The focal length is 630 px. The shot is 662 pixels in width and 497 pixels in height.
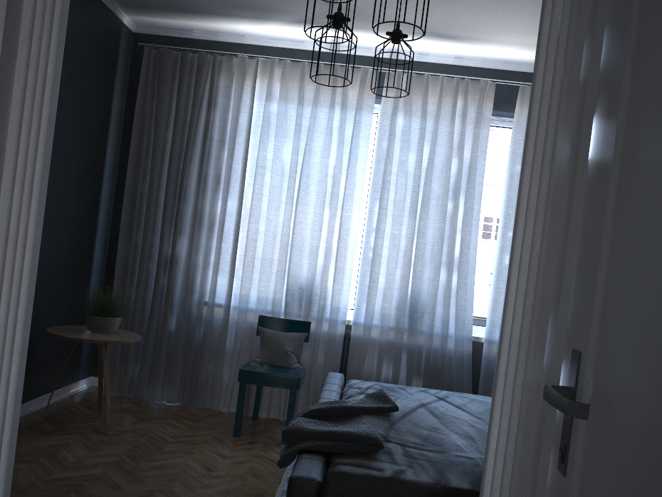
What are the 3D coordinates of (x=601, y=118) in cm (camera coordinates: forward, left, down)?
(110, -47, -22)

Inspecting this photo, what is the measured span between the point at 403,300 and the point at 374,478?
2.70m

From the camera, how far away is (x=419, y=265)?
188 inches

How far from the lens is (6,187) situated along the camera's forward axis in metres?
1.26

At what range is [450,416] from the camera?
9.50 feet

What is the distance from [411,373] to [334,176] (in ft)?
5.25

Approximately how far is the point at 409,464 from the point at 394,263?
264cm

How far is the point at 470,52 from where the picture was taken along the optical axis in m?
4.92

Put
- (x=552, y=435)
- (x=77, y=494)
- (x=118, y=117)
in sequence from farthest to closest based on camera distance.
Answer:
(x=118, y=117) → (x=77, y=494) → (x=552, y=435)

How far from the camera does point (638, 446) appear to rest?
82 cm

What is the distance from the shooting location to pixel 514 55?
486 cm

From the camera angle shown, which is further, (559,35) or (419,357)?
(419,357)

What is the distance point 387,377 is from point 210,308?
4.83 feet

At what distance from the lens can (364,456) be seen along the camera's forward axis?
7.56 feet

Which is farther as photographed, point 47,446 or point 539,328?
point 47,446

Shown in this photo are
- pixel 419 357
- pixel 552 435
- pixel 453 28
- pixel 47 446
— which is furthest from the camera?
pixel 419 357

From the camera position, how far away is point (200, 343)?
4.96 m

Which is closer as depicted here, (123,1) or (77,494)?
(77,494)

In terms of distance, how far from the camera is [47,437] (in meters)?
3.77

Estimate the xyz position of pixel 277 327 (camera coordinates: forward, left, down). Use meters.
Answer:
(4.79, 0.41, 0.60)

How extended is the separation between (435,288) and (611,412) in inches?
152

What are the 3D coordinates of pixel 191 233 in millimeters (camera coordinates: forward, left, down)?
(4930, 1095, -114)

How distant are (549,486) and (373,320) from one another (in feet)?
12.3
